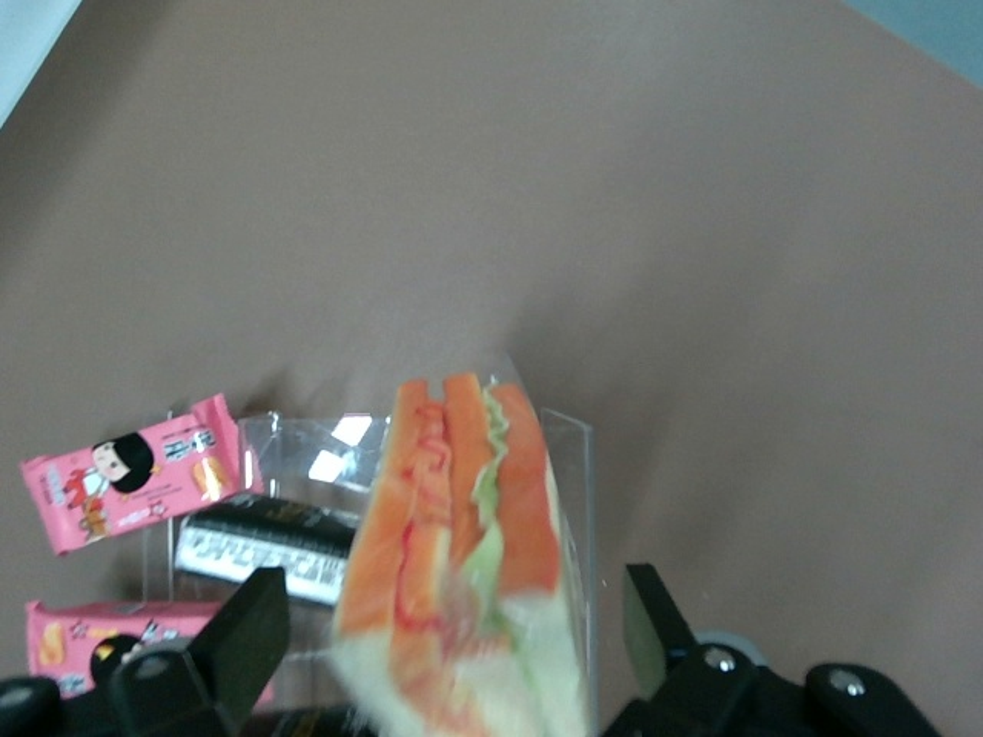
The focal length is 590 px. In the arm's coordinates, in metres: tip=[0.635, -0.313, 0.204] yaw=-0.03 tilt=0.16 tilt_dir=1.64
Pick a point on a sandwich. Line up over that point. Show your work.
Sandwich: at (455, 641)
Going straight down, the gripper lands at: (461, 572)
Error right in the image ≈ 0.001 m
Error up in the image ≈ -0.004 m
Image right, in the arm's axes = (cos(yaw), sin(yaw)) = (cos(-0.03), sin(-0.03)) = (1.000, -0.030)
Image up, in the arm's axes = (-sin(yaw), cos(yaw)) = (0.030, 1.000)
Move = error right × image right + error up × image up = 0.001 × (1.000, -0.030) + (-0.004) × (0.030, 1.000) = (0.001, -0.004) m
Goal = tip + move = (0.635, -0.313) + (0.001, -0.004) = (0.636, -0.317) m
Length of the move = √(0.001² + (-0.004)²) = 0.004 m
Lined up to begin with (within 0.02 m)? 0.004 < 0.02, so yes
